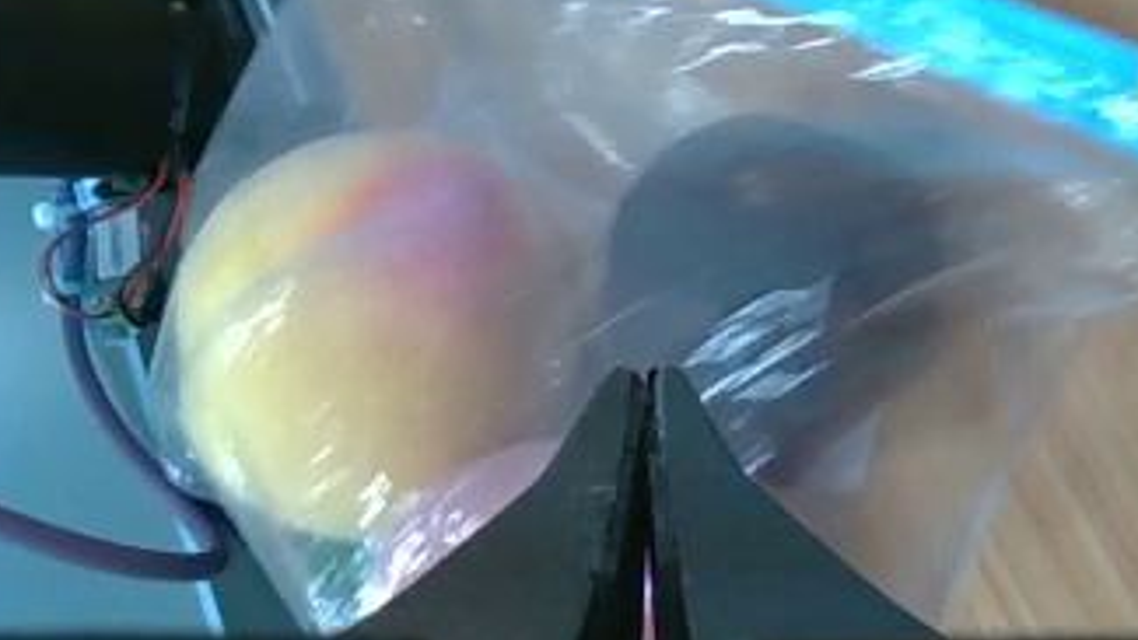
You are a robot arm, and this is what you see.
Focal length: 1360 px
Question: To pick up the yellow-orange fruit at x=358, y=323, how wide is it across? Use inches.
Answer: 2.7 in

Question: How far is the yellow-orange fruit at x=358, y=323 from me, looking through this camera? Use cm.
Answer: 23.1 cm

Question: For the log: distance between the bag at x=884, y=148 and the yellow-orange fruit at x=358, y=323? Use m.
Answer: 0.094 m

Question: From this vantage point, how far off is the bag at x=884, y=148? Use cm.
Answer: 22.9 cm

